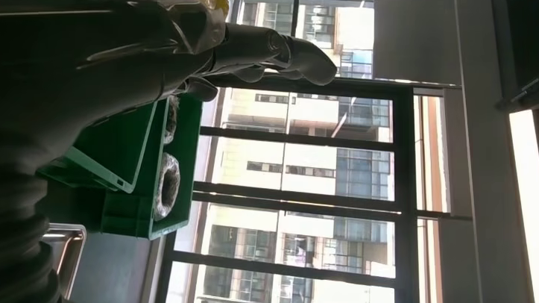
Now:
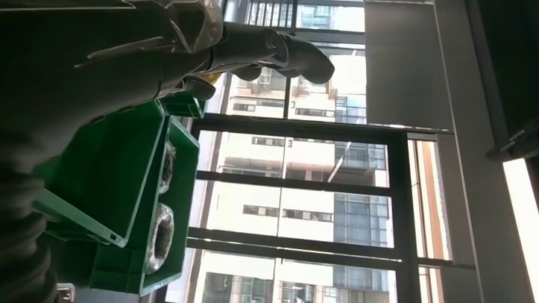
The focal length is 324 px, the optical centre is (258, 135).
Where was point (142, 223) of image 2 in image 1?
[147, 171]
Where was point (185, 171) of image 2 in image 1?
[189, 124]
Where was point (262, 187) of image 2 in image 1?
[265, 143]
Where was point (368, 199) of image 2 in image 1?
[370, 156]
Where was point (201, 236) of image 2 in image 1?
[207, 189]
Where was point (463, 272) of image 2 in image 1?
[460, 224]
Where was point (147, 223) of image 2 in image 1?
[153, 172]
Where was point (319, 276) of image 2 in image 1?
[320, 228]
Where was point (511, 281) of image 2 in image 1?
[506, 232]
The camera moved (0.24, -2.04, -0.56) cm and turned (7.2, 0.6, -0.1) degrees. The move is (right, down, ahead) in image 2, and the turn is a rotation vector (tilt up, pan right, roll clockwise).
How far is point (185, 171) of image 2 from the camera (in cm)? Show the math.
Same point in image 1: (189, 124)
Lens distortion: small
Corrected for the turn = (189, 124) rotated by (-7.2, -0.6, 0.1) degrees = (185, 165)
Shift in y = 165 − 171 = -6 px, too small to triangulate
Depth ≈ 83.4 cm
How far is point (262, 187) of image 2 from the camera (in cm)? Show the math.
Same point in image 1: (265, 143)
Lens distortion: small
Corrected for the turn = (265, 143) rotated by (-7.2, -0.6, 0.1) degrees = (262, 184)
Shift in y = 184 − 187 = -3 px, too small to triangulate
Depth ≈ 209.3 cm
